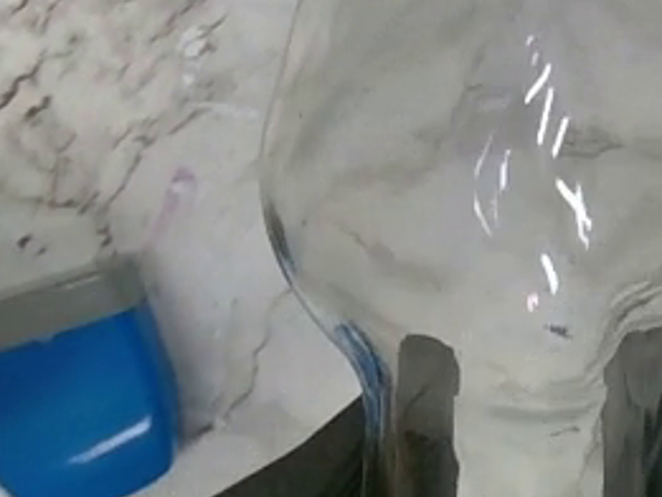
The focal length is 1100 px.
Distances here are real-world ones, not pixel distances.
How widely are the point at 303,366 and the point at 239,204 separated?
0.043m

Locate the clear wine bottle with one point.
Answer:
(536,130)

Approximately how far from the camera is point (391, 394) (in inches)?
5.02

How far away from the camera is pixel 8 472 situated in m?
0.266

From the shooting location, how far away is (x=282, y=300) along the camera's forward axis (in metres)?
0.282

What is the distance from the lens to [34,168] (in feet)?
0.914

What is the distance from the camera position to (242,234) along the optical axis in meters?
0.279

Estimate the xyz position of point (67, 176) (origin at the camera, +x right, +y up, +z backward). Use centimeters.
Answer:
(-5.9, 1.7, -27.9)

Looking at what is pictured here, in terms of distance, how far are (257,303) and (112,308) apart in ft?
0.119

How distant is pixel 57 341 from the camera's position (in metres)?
0.261

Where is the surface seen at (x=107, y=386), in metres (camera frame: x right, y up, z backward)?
(-0.047, -0.031, -0.262)

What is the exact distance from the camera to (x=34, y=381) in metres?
0.262

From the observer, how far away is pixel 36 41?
275 mm
